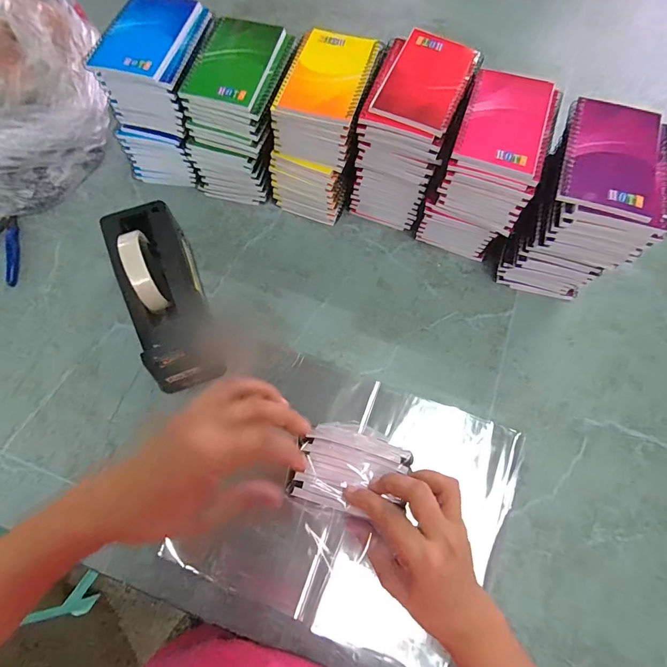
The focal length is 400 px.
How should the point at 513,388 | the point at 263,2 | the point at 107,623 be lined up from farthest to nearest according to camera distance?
the point at 107,623 → the point at 263,2 → the point at 513,388

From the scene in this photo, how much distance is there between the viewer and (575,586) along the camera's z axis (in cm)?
40.6

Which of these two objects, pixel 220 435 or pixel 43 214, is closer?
pixel 220 435

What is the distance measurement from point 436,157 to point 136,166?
0.414m

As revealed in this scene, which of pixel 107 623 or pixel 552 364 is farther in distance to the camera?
pixel 107 623

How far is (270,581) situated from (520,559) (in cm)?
26.0

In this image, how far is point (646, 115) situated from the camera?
395 mm

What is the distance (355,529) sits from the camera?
0.323 metres

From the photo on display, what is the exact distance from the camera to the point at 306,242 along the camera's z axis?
55.5cm

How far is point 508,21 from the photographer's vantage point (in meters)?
0.734

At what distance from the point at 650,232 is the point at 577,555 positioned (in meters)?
0.331

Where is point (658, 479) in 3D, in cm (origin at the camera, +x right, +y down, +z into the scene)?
(35.8, 16.1, 43.8)

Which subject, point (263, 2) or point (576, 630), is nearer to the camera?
point (576, 630)

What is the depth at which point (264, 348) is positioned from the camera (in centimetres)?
48.9

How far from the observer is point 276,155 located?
19.45 inches

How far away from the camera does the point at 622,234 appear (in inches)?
14.77

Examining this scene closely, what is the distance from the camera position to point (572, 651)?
390 mm

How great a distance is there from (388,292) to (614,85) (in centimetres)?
58.5

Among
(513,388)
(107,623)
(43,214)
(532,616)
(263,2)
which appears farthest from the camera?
(107,623)

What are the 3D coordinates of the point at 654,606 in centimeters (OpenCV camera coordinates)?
(32.5, 27.6, 40.1)

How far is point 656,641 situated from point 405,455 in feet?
1.119

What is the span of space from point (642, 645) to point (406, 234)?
520 millimetres

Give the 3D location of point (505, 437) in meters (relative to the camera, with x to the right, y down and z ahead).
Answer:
(0.192, 0.116, 0.444)
